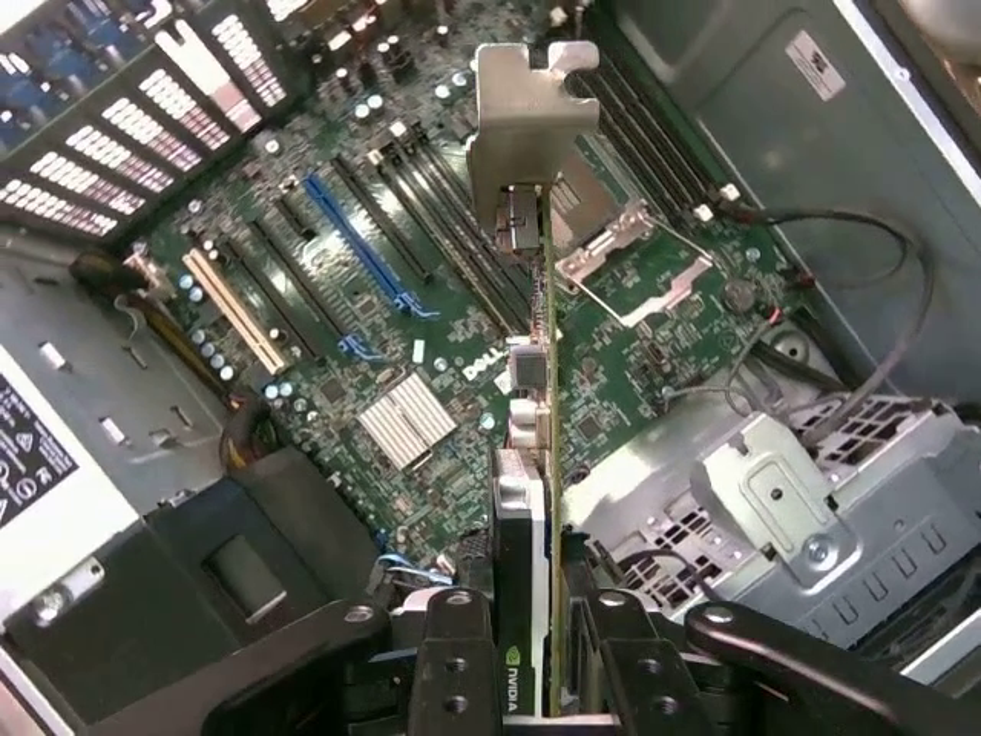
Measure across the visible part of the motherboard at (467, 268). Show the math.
True span ≈ 30.6 cm
Opposite edges: (294, 37), (607, 454)
Span in pixels = √((607 − 294)² + (454 − 37)²) = 521 px
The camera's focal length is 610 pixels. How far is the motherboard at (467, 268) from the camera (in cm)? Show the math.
Depth = focal length × true span / span in pixels = 610 × 30.6 / 521 = 35.8 cm
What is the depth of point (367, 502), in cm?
37.1
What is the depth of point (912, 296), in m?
0.30
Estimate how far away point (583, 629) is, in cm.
10.6
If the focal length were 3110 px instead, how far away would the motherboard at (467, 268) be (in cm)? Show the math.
Depth = focal length × true span / span in pixels = 3110 × 30.6 / 521 = 182.7 cm
